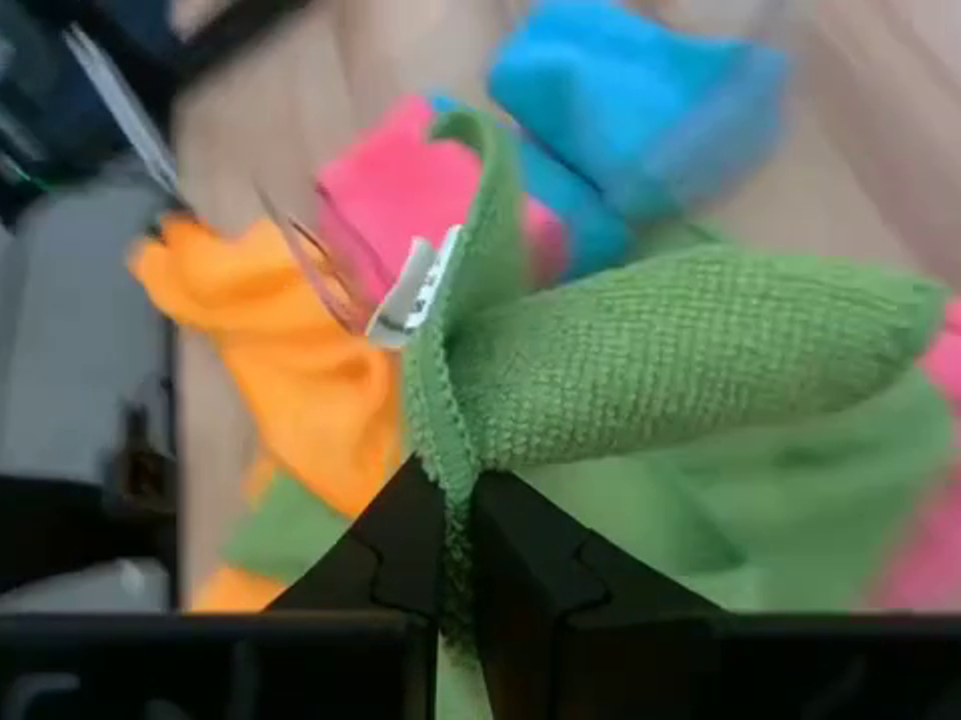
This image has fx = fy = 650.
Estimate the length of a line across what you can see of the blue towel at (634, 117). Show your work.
Physical span: about 15.7 cm
Opposite edges: (492, 76), (767, 155)
Apparent span = sqrt((767 - 492)^2 + (155 - 76)^2) = 286 px
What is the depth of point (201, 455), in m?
0.472
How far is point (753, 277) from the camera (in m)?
0.111
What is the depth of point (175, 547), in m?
0.452
